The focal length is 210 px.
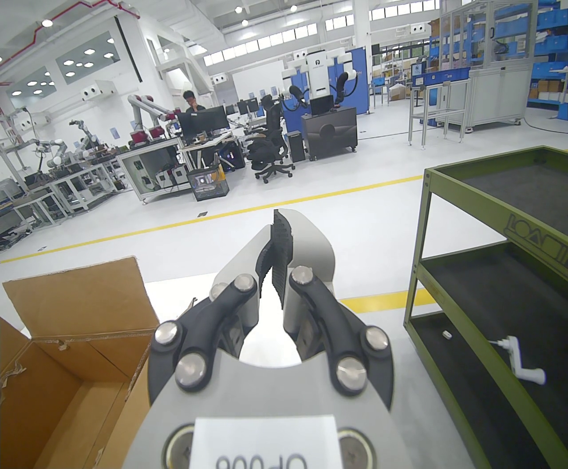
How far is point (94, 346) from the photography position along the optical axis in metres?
0.35

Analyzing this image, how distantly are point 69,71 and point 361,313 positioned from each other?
7.37 meters

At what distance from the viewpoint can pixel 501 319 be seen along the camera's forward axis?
505 millimetres

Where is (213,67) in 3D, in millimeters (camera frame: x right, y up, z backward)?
(-1821, 4644, -5988)

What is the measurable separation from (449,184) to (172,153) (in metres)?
3.86

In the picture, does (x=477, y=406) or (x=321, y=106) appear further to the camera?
(x=321, y=106)

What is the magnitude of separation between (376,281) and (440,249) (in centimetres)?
49.8

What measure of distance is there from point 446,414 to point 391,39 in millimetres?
7894

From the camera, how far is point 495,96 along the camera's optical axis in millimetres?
2574

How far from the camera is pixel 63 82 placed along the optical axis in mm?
4519

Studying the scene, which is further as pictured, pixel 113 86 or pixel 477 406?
pixel 113 86

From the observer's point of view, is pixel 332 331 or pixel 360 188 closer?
pixel 332 331

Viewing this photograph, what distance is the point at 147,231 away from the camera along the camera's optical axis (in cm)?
260.0

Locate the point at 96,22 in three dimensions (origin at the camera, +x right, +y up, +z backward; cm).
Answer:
(-364.5, 419.2, -383.6)

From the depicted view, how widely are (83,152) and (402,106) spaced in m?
7.54

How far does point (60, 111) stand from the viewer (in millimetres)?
4759

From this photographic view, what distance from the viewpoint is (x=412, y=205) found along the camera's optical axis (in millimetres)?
1747

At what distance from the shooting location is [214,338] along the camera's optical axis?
2.68 inches

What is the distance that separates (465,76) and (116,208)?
5.38m

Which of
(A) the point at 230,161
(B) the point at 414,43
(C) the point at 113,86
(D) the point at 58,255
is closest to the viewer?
(D) the point at 58,255

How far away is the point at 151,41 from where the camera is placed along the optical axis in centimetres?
435.5

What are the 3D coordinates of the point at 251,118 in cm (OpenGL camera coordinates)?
(-56.0, 248.3, -481.6)

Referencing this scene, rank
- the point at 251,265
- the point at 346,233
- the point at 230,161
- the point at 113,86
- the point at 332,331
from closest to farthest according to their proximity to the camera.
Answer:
the point at 332,331, the point at 251,265, the point at 346,233, the point at 230,161, the point at 113,86
